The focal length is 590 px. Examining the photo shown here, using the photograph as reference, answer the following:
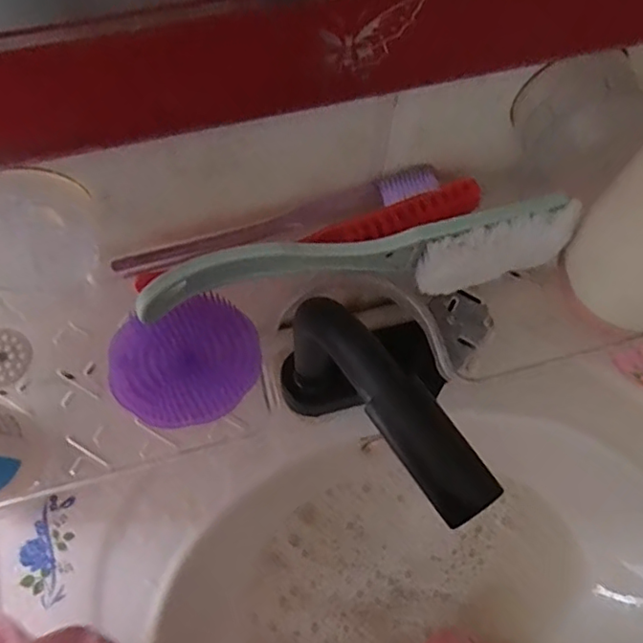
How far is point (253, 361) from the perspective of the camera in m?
0.293

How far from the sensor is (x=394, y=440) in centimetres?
26.5

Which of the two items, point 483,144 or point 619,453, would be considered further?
point 619,453

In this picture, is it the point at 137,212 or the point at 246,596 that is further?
the point at 246,596

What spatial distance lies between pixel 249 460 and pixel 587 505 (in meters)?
0.285

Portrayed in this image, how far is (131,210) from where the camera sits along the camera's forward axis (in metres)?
0.290

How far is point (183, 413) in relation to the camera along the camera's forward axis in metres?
0.283

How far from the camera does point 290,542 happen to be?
502mm

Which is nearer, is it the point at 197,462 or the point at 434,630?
the point at 197,462

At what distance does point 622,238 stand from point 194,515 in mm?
329

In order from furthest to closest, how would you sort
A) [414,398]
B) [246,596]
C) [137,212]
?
1. [246,596]
2. [137,212]
3. [414,398]

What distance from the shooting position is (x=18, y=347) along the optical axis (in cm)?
32.7

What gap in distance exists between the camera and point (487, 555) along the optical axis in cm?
50.1

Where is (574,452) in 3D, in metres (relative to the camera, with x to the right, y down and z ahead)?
(0.212, 0.109, 0.496)

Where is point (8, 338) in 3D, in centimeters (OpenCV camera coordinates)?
(-17.3, 0.9, 32.7)

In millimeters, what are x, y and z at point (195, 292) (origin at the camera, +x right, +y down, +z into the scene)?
(-64, -15, 303)

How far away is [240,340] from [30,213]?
0.111 metres

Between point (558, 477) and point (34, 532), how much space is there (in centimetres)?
41.5

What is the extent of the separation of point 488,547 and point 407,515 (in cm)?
7.3

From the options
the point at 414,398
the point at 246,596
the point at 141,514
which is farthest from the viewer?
the point at 246,596

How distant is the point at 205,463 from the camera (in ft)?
1.425

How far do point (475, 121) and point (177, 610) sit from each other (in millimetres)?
407

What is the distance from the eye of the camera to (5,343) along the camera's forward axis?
0.327 m
